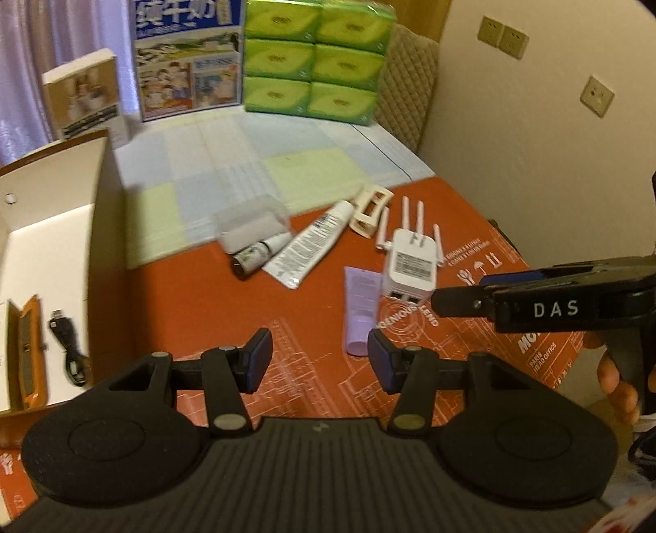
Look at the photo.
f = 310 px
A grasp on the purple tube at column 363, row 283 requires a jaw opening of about 3.2 cm.
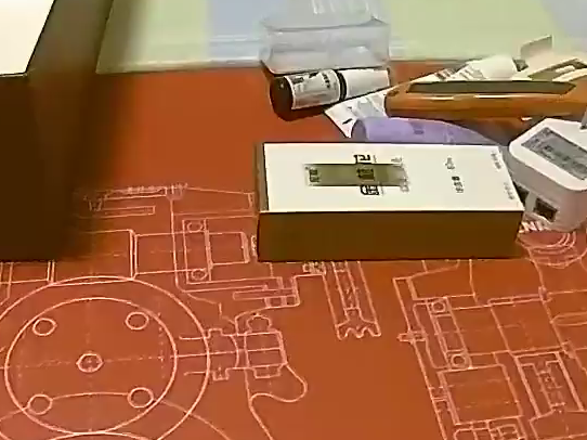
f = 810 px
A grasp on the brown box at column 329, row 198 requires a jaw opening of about 6.6 cm.
